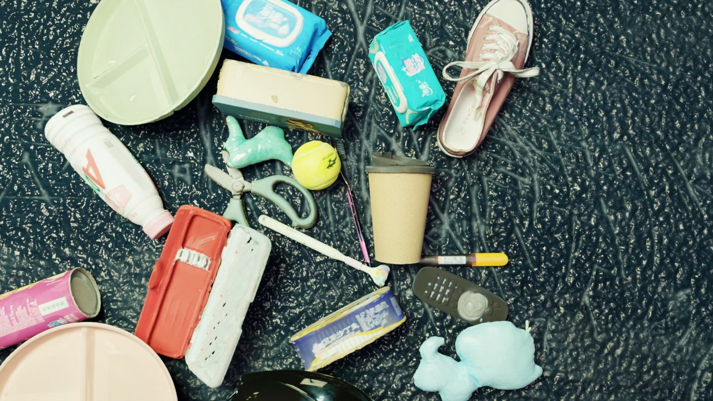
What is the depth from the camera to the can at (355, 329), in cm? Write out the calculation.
Edge pixels: (299, 356), (399, 304)
Physical size across the view ≈ 14.7 cm
Size in pixels = √((399 - 299)² + (356 - 304)²) = 113 px
Focal length ≈ 510 px
Distance from the camera = focal length · physical size / size in pixels = 510 · 14.7 / 113 = 66.3 cm
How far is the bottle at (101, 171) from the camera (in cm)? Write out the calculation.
Edge pixels: (58, 112), (166, 231)
Physical size across the view ≈ 21.3 cm
Size in pixels = √((166 - 58)² + (231 - 112)²) = 161 px
Distance from the camera = focal length · physical size / size in pixels = 510 · 21.3 / 161 = 67.5 cm
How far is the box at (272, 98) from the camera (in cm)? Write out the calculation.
Edge pixels: (217, 85), (347, 111)
Physical size across the view ≈ 17.4 cm
Size in pixels = √((347 - 217)² + (111 - 85)²) = 133 px
Distance from the camera = focal length · physical size / size in pixels = 510 · 17.4 / 133 = 66.7 cm
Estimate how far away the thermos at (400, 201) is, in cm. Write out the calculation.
Edge pixels: (402, 156), (385, 263)
Physical size across the view ≈ 14.3 cm
Size in pixels = √((402 - 385)² + (263 - 156)²) = 108 px
Distance from the camera = focal length · physical size / size in pixels = 510 · 14.3 / 108 = 67.5 cm
